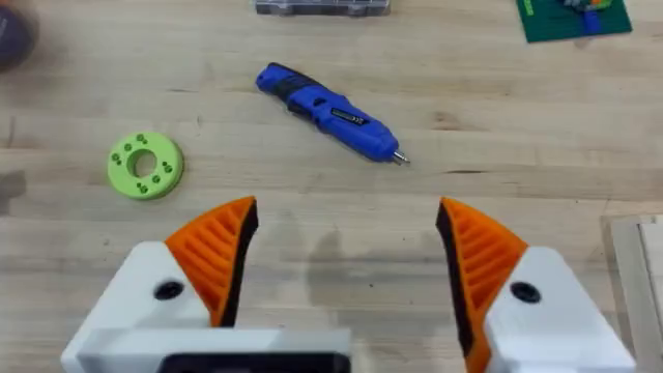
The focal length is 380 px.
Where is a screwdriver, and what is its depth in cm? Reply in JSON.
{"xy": [325, 108], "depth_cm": 48.0}
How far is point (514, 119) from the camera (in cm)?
53.4
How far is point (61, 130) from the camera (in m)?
0.513
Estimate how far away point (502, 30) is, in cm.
56.3
